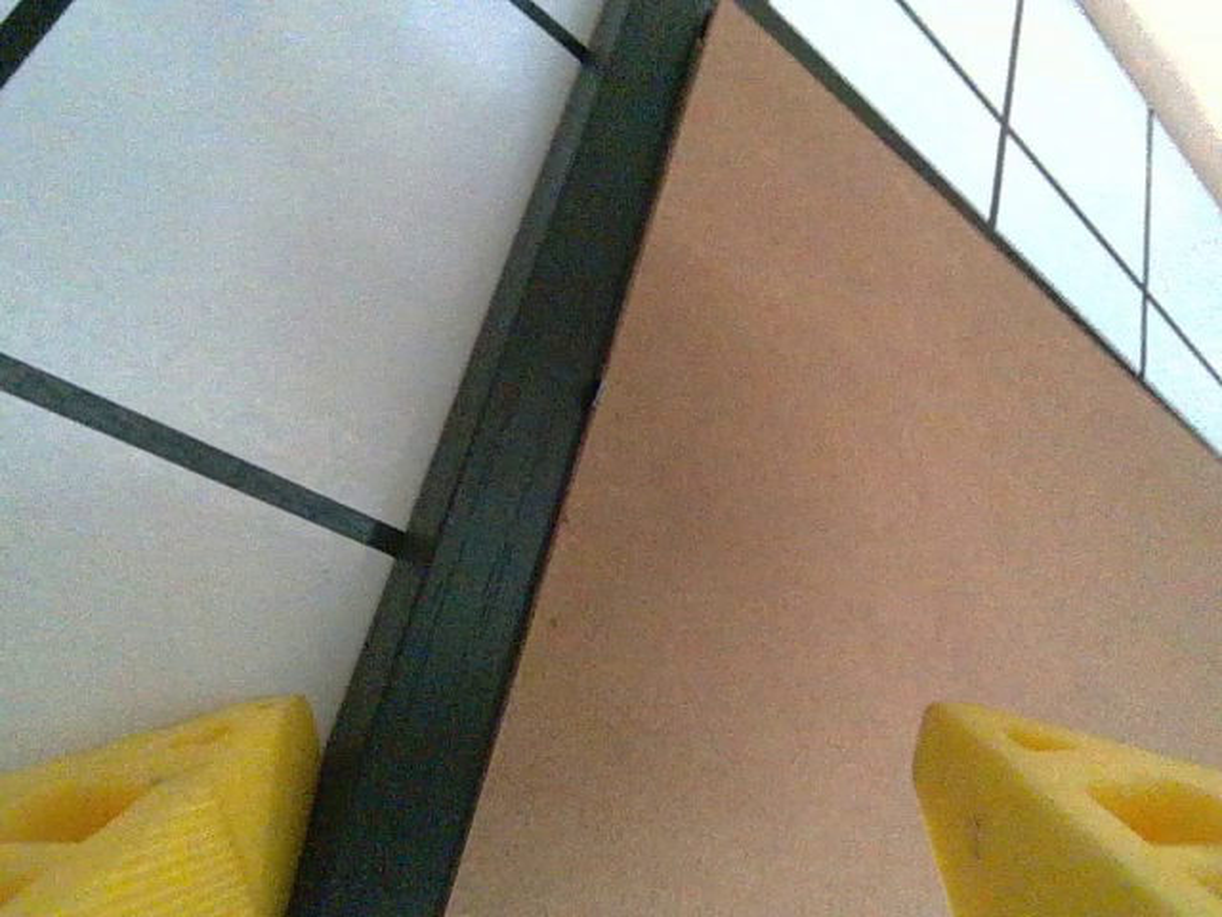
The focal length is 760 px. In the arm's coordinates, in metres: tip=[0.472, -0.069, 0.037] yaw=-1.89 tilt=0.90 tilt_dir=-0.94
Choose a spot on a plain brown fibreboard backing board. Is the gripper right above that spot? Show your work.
Plain brown fibreboard backing board: at (871, 491)
Spot straight below the gripper: (523, 721)
Offset right in the image ≈ 0.088 m
Offset up in the image ≈ 0.045 m
Image right, in the arm's axes = (cos(yaw), sin(yaw)) = (cos(-1.89), sin(-1.89)) = (-0.314, -0.949)
Image up, in the arm's axes = (-sin(yaw), cos(yaw)) = (0.949, -0.314)
Move = offset right × image right + offset up × image up = 0.088 × (-0.314, -0.949) + 0.045 × (0.949, -0.314) = (0.015, -0.098) m
New position = tip + move = (0.472, -0.069) + (0.015, -0.098) = (0.487, -0.167) m
Distance to move = √(0.015² + (-0.098)²) = 0.099 m
Lined up (within 0.02 m)? 0.099 ≥ 0.02, so no
